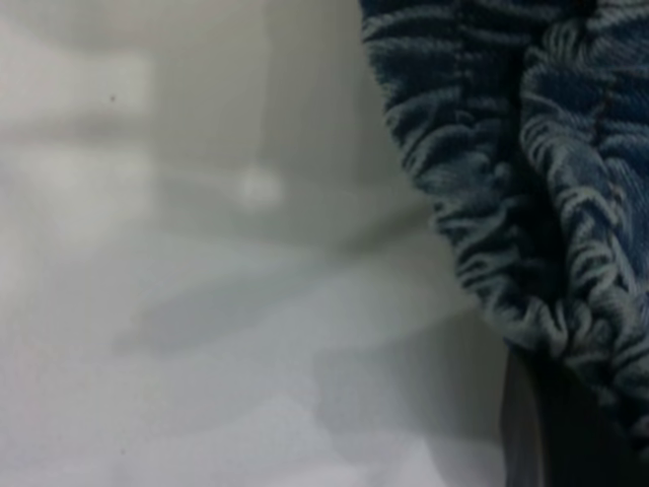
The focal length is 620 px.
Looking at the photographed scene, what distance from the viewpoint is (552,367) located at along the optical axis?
0.113 m

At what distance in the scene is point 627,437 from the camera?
0.312ft

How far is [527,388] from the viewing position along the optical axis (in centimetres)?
11.0

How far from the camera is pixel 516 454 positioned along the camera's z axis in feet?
0.389

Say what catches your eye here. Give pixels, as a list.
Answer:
- gathered cloth (507, 202)

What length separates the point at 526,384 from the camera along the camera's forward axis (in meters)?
0.112

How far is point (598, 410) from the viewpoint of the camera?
10.2 centimetres

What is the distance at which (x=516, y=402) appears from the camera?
11.8cm

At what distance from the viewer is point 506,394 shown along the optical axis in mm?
129
